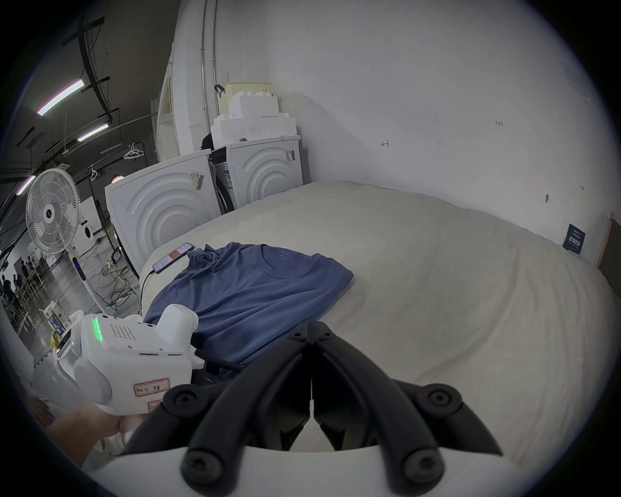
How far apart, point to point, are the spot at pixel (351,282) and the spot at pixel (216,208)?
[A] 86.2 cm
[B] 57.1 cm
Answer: A
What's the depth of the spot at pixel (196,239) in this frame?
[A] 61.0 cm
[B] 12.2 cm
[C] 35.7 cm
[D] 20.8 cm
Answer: A
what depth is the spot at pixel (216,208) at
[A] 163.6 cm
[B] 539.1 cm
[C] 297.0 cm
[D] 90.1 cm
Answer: D
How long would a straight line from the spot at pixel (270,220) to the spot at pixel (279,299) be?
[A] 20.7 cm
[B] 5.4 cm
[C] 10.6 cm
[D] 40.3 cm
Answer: D
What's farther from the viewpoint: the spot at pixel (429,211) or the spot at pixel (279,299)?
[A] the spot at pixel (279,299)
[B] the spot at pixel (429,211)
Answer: B
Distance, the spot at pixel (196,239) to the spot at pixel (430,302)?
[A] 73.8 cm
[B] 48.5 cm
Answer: A
